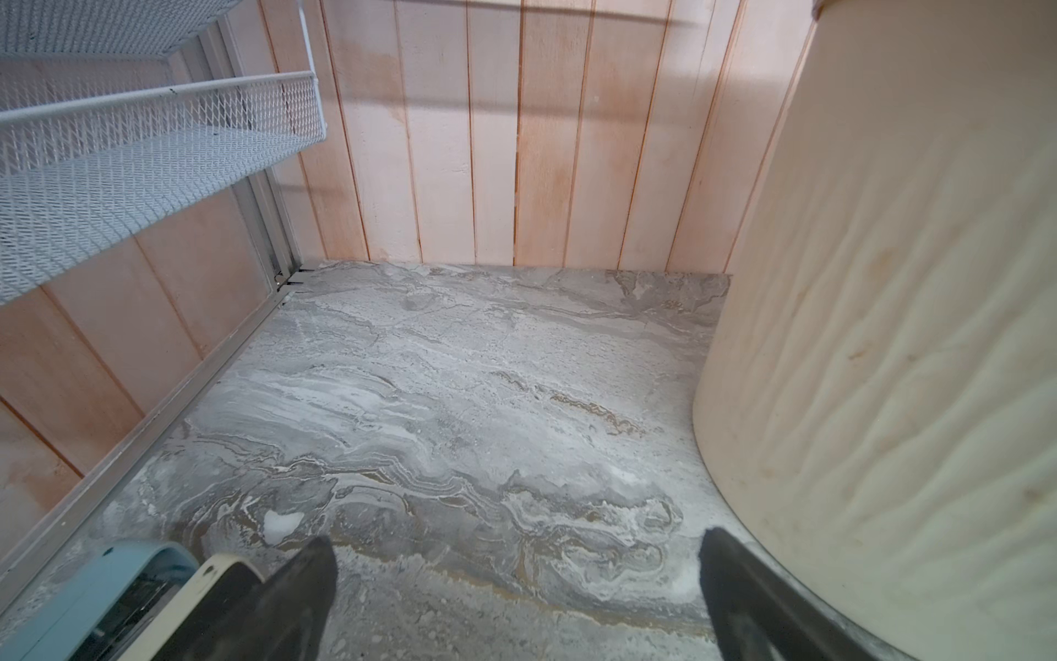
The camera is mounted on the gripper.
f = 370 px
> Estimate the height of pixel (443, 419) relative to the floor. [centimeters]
It's 0.0 cm up.
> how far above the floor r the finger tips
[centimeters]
The drop is 10.7 cm.
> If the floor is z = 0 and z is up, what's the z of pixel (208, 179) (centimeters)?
It's 14.0 cm up.
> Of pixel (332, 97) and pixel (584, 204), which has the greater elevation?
It's pixel (332, 97).
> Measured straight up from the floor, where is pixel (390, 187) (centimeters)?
Its height is 7.0 cm.
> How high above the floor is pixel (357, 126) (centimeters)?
Its height is 12.8 cm.
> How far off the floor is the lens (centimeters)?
It's 20.5 cm up.
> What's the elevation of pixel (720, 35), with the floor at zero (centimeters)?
Its height is 21.3 cm.
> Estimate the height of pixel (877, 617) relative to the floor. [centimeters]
It's 1.6 cm up.
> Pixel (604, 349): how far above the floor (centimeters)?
Its height is 0.0 cm.
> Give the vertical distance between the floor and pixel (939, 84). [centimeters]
It's 19.9 cm up.
